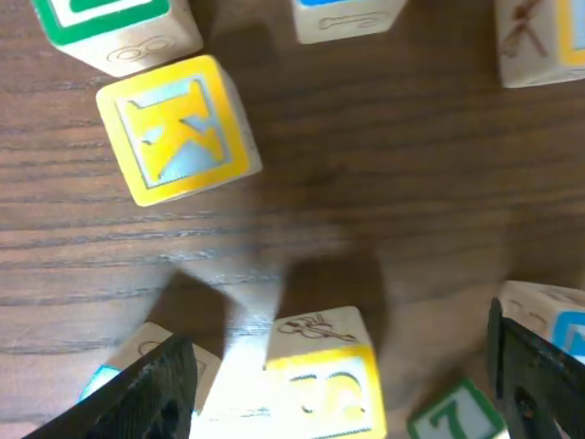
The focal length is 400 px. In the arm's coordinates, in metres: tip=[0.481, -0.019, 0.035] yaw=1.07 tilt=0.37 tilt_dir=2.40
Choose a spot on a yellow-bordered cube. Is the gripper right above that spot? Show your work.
Yellow-bordered cube: at (312, 359)
Where the gripper would land: (329, 342)
Error right in the image ≈ -0.005 m
Error up in the image ≈ -0.004 m
Image right, in the arm's axes = (cos(yaw), sin(yaw)) = (cos(1.07), sin(1.07)) = (0.480, 0.877)
Image up, in the arm's axes = (-sin(yaw), cos(yaw)) = (-0.877, 0.480)
Move = error right × image right + error up × image up = -0.005 × (0.480, 0.877) + (-0.004) × (-0.877, 0.480) = (0.001, -0.006) m
Target = tip + move = (0.481, -0.019) + (0.001, -0.006) = (0.482, -0.025) m
Distance to move = √(0.001² + (-0.006)²) = 0.006 m
Lined up (within 0.02 m)? 0.006 < 0.02, so yes
